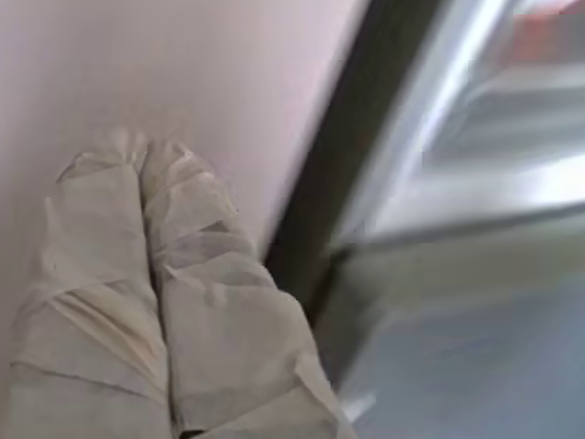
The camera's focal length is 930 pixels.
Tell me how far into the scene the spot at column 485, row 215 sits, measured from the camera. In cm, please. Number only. 75
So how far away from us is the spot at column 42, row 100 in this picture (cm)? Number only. 48
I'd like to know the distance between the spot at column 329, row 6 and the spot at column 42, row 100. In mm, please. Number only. 166
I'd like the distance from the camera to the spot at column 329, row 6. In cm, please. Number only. 53
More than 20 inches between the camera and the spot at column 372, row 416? Yes
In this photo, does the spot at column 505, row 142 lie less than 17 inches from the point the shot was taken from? No
